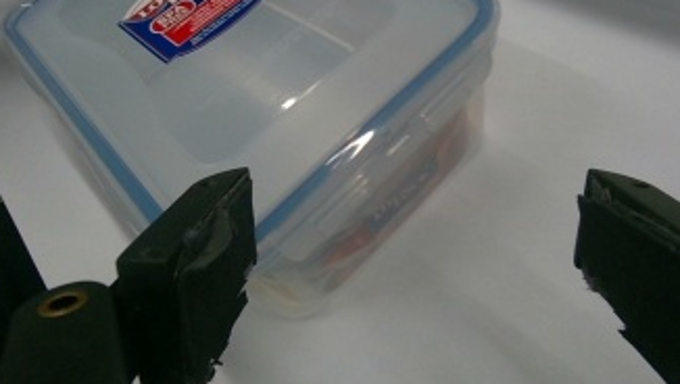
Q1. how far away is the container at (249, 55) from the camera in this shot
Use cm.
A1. 14.7

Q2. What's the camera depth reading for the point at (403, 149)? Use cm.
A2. 12.6

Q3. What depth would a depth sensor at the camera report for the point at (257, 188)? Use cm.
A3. 12.1

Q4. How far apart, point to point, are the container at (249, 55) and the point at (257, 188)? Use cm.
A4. 5.1

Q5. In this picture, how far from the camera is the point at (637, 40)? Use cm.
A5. 19.2

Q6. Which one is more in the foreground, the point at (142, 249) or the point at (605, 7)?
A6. point at (142, 249)

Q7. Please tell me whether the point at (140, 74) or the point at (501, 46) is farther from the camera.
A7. point at (501, 46)

